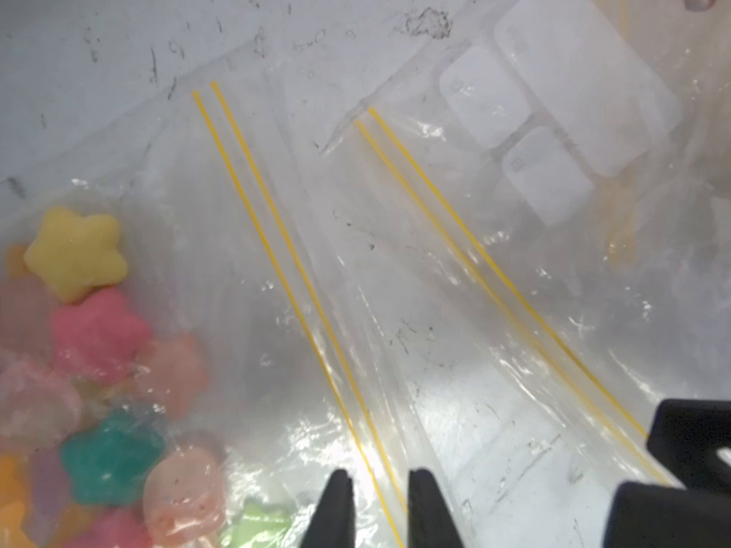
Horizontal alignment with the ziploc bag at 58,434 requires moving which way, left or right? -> left
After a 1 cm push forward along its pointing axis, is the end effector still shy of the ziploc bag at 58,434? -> yes
